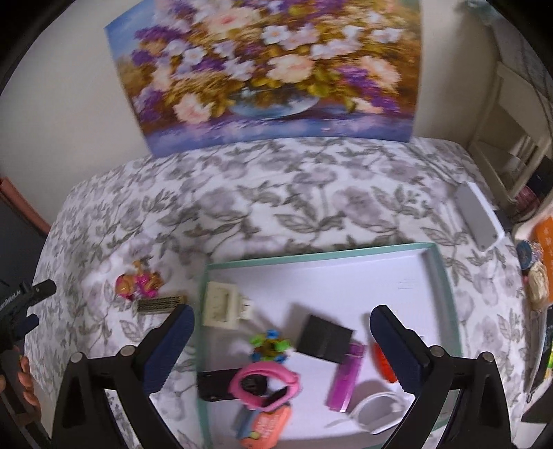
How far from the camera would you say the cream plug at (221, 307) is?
8.6 inches.
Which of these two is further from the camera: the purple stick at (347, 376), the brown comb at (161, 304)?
The brown comb.
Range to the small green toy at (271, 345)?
7.2 inches.
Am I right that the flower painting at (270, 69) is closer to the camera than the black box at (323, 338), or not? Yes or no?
No.
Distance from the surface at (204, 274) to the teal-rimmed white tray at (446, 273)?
11.7 inches.
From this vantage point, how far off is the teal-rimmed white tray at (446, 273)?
7.8 inches.
